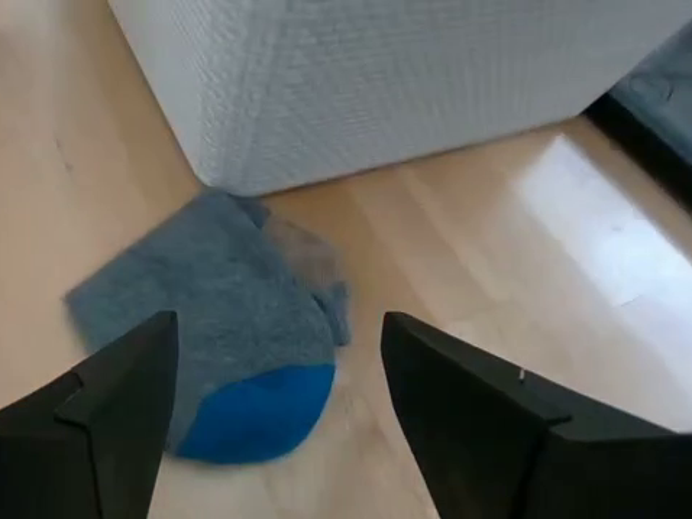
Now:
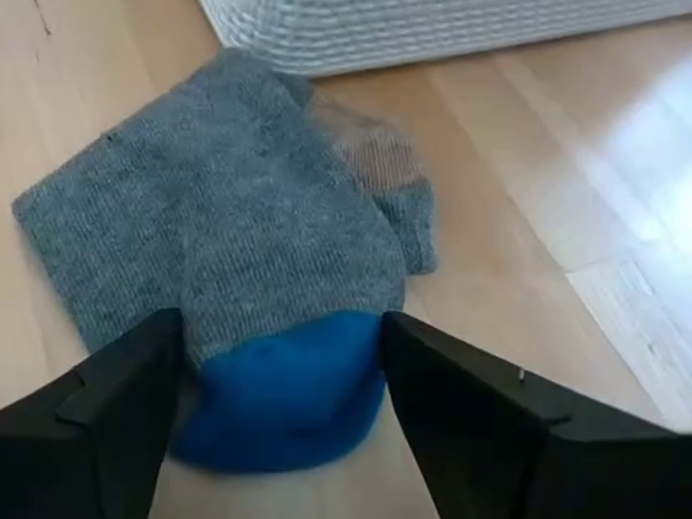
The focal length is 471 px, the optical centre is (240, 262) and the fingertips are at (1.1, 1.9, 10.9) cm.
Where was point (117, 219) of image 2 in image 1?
[135, 304]
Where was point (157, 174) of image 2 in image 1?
[161, 275]
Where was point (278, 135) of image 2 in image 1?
[243, 247]
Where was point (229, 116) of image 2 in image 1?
[209, 235]
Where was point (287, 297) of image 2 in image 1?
[252, 354]
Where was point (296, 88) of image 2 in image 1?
[254, 214]
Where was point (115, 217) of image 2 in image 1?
[133, 303]
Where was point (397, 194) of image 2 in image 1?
[325, 291]
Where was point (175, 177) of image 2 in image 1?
[174, 276]
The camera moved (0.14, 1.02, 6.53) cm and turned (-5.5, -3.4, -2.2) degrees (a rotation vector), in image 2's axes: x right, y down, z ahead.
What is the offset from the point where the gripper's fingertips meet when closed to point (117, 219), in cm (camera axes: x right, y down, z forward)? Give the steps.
Match in image 1: (135, 304)
Lens distortion: small
With the camera's turn undone = (135, 304) rotated by (5.5, 3.4, 2.2) degrees = (164, 255)
Parallax in x = 164 - 117 = 47 px
Pixels from centre = 164 - 240 = -76 px
Depth = (focal length × move right - pixels from centre × move ahead) / parallax = (471 × 0.14 - (-76) × 6.53) / 47 = (65.94 - (-496.28)) / 47 = 562.22 / 47 = 12.0 cm
Right of the camera = (x - centre x) × depth / focal length = (117 - 240) × 12.0 / 471 = -3.1 cm
Down from the camera = (y - centre y) × depth / focal length = (219 - 262) × 12.0 / 471 = -1.1 cm
Offset = (right, down, depth) - fingertips = (-3.1, -1.1, 12.0) - (1.1, 1.9, 10.9) = (-4.2, -3.0, 1.1) cm
Between the fingers? no
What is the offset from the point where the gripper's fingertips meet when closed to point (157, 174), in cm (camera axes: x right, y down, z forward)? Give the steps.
Match in image 1: (161, 275)
Lens distortion: small
With the camera's turn undone = (161, 275) rotated by (5.5, 3.4, 2.2) degrees = (190, 227)
Parallax in y = 227 - 174 = 53 px
Pixels from centre = 227 - 262 = -35 px
Depth = (focal length × move down - pixels from centre × move ahead) / parallax = (471 × 1.02 - (-35) × 6.53) / 53 = (480.42 - (-228.55)) / 53 = 708.97 / 53 = 13.4 cm
Right of the camera = (x - centre x) × depth / focal length = (157 - 240) × 13.4 / 471 = -2.4 cm
Down from the camera = (y - centre y) × depth / focal length = (174 - 262) × 13.4 / 471 = -2.5 cm
Offset = (right, down, depth) - fingertips = (-2.4, -2.5, 13.4) - (1.1, 1.9, 10.9) = (-3.5, -4.4, 2.5) cm
Between the fingers? no
